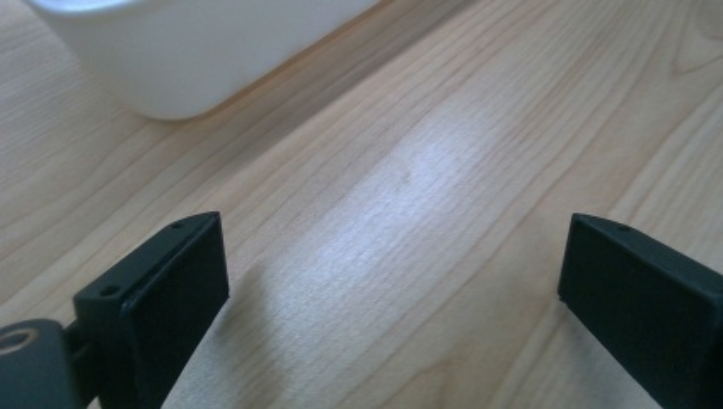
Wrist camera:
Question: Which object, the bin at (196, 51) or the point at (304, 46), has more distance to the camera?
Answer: The point at (304, 46)

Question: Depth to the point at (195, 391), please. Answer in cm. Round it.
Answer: Roughly 10 cm

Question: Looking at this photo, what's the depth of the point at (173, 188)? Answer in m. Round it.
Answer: Roughly 0.12 m

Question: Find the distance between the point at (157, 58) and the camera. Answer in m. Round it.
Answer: Roughly 0.10 m

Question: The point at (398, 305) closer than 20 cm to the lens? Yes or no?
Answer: Yes

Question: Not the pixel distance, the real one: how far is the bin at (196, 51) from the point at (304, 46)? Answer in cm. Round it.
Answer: Roughly 4 cm

